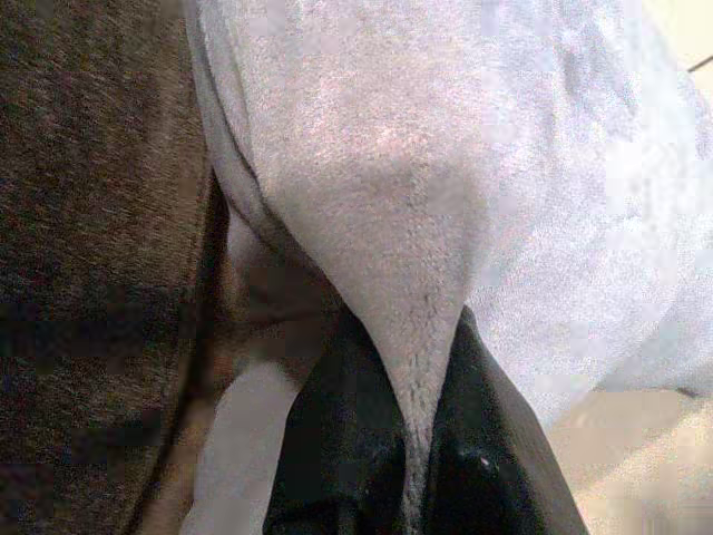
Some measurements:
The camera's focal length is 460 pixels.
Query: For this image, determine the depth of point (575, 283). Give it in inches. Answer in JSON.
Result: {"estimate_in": 4.8}
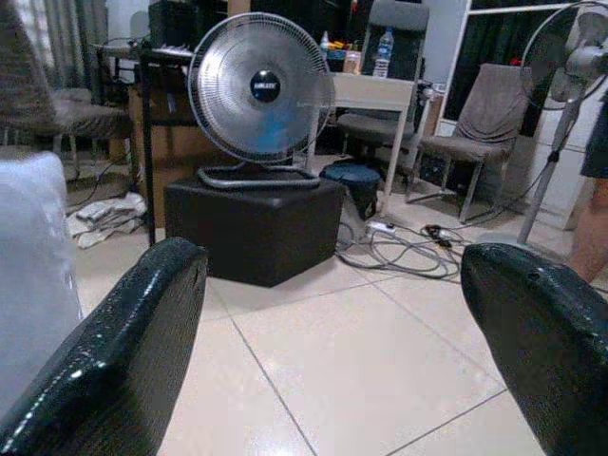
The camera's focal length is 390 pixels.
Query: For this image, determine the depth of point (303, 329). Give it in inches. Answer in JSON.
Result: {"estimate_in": 42.0}
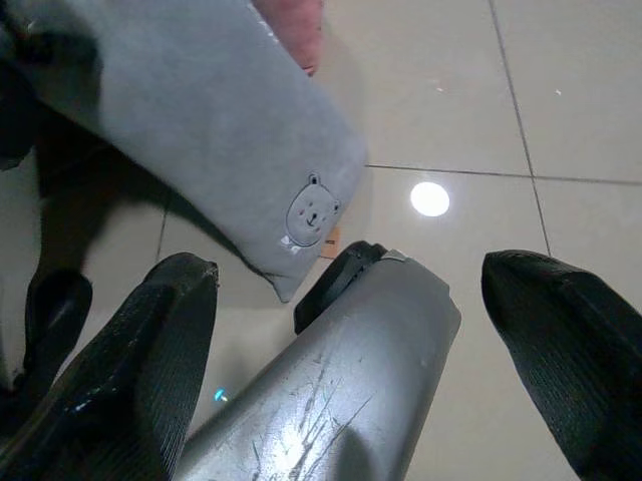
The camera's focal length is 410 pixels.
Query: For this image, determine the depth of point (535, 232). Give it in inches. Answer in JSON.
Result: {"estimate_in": 23.8}
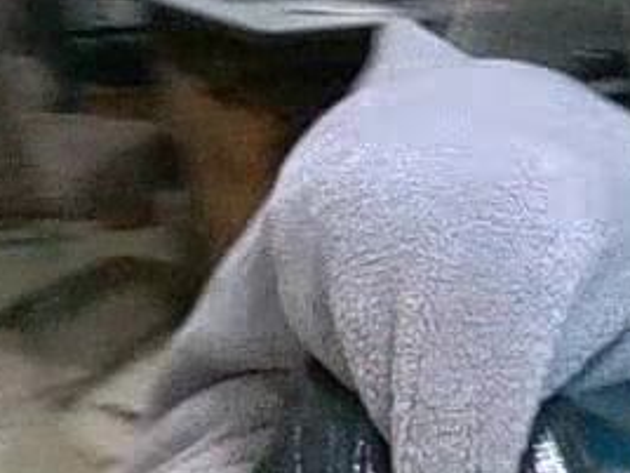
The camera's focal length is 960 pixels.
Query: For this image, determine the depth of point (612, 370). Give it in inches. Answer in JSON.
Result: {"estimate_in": 3.4}
